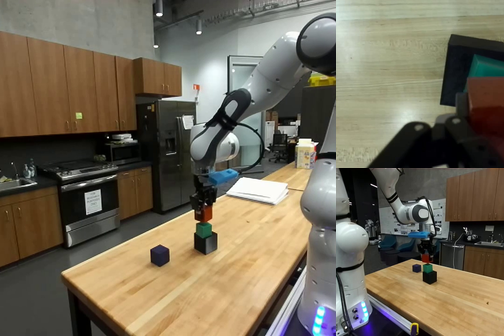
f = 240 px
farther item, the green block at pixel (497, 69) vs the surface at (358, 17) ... the surface at (358, 17)
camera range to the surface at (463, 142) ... 9.6 centimetres
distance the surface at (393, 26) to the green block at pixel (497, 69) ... 16.3 centimetres
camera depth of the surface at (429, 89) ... 32.2 centimetres
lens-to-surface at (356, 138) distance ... 37.1 centimetres
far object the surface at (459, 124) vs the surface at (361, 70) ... the surface at (361, 70)
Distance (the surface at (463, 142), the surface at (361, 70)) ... 25.7 centimetres
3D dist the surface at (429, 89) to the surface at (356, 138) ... 13.7 centimetres
